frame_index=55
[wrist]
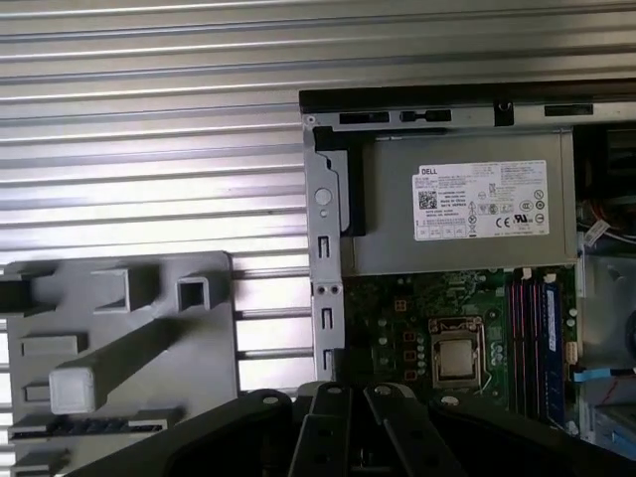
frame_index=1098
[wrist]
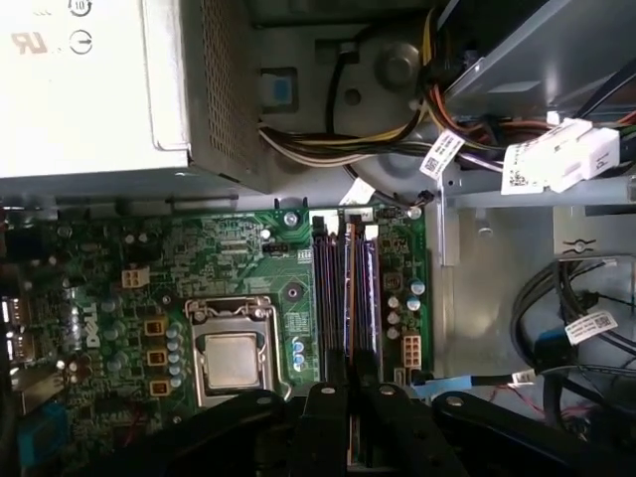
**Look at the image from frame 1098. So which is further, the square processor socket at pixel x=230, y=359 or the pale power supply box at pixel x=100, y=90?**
The square processor socket

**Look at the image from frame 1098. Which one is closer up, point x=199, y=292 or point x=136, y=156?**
Point x=136, y=156

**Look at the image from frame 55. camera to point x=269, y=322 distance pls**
38.0 cm

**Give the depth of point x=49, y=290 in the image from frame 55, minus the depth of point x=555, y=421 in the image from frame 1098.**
17.0 cm

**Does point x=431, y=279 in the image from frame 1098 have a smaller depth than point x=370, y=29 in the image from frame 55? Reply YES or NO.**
YES

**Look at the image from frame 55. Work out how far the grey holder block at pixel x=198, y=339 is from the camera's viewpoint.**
37.6 cm

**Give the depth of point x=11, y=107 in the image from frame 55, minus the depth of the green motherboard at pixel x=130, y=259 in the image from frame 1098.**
14.7 cm

